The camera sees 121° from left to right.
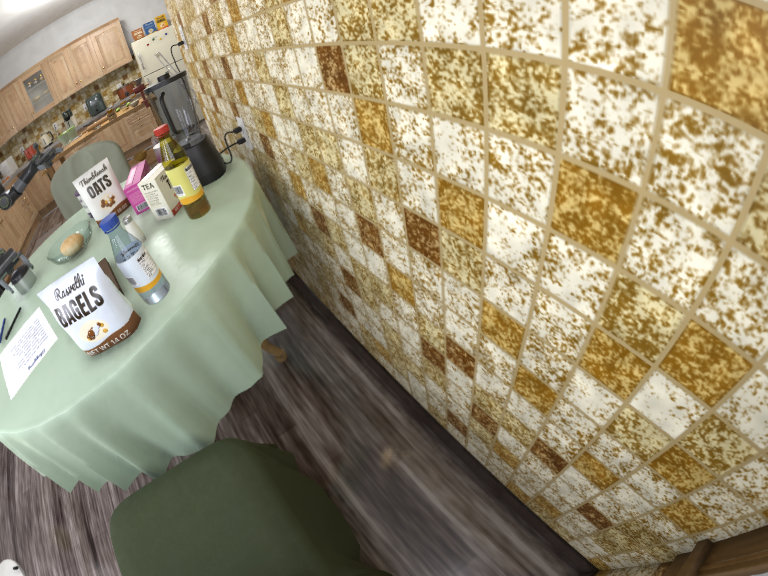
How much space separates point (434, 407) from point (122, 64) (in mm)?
6087

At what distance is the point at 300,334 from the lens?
1.52 m

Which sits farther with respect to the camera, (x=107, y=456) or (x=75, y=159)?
(x=75, y=159)

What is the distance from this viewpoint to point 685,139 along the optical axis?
0.571 ft

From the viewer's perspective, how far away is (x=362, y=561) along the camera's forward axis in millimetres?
861

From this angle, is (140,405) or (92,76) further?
(92,76)

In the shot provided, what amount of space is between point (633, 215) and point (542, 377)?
0.30 metres

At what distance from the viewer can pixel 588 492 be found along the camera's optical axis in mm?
517

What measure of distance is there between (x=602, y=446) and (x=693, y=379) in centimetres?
22.5

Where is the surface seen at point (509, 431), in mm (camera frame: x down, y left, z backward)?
(290, -254, -665)

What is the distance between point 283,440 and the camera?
118.2 cm

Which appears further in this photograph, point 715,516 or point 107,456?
point 107,456

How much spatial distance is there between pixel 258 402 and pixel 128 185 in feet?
3.01

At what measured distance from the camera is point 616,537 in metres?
0.50

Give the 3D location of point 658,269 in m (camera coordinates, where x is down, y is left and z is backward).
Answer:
(-0.016, -0.233, -0.247)

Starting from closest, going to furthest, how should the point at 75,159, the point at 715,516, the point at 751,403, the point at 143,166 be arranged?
the point at 751,403, the point at 715,516, the point at 143,166, the point at 75,159

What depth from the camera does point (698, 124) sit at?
0.16 meters

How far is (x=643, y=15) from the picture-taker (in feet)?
0.48

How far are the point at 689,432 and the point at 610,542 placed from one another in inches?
18.68

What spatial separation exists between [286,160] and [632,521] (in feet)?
3.62

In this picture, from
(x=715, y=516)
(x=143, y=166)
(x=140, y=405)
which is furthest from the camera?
(x=143, y=166)

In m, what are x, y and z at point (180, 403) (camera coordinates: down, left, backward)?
(0.247, 0.436, -0.667)

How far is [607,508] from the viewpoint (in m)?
0.48
